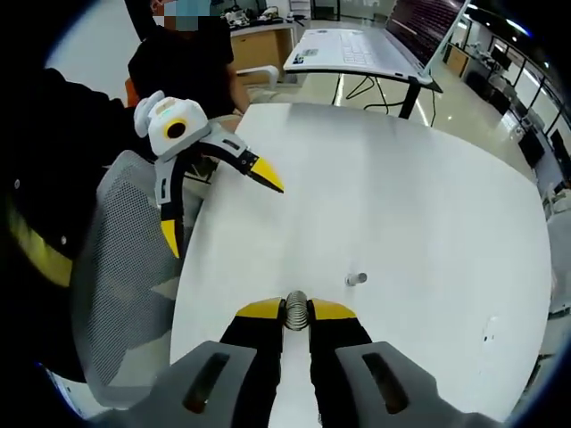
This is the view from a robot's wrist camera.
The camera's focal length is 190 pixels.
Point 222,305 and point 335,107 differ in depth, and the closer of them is point 222,305.
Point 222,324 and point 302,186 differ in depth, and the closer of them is point 222,324.
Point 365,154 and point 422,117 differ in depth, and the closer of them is point 365,154.
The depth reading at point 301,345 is 213 millimetres.
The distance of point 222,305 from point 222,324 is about 29 millimetres.
